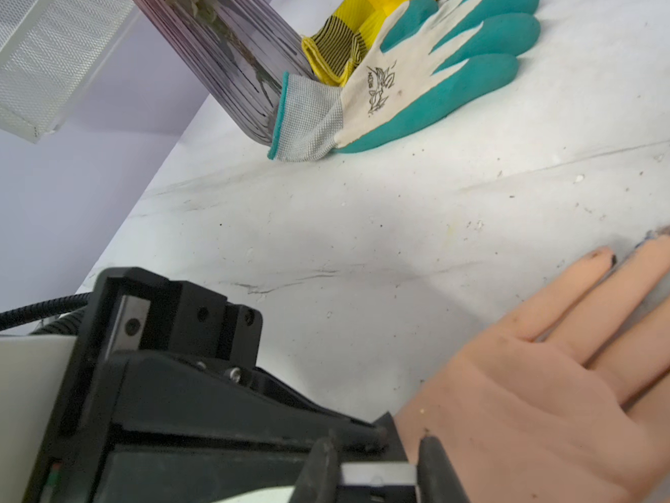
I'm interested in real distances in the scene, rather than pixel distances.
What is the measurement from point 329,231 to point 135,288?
15.1 cm

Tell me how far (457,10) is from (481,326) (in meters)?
0.204

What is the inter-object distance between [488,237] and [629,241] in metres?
0.063

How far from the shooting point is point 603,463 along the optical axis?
11.3 centimetres

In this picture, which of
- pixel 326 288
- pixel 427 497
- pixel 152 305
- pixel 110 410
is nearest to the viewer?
pixel 427 497

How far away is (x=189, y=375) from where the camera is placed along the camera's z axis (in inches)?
4.36

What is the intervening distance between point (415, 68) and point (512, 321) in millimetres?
186

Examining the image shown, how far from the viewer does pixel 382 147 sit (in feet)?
0.881

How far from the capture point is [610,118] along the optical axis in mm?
165

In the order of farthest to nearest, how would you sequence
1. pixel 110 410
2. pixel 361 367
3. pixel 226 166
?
pixel 226 166
pixel 361 367
pixel 110 410

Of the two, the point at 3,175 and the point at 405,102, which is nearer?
the point at 405,102

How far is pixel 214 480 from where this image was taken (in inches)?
3.95

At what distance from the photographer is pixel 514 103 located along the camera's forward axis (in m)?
0.207

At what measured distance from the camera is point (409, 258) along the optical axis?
0.686 ft

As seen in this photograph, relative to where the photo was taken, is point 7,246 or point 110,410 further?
point 7,246

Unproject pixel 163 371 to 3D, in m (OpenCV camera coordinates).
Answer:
(-0.052, 0.035, 0.111)

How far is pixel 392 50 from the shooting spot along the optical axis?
0.909 feet

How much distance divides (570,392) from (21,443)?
0.609 ft

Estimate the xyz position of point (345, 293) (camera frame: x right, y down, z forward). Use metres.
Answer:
(0.008, 0.026, 0.231)

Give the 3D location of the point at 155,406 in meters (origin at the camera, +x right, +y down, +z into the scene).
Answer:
(-0.053, 0.043, 0.108)

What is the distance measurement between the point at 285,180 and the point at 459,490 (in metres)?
0.298

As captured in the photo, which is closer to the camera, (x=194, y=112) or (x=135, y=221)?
(x=135, y=221)

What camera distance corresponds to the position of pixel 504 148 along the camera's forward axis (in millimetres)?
198
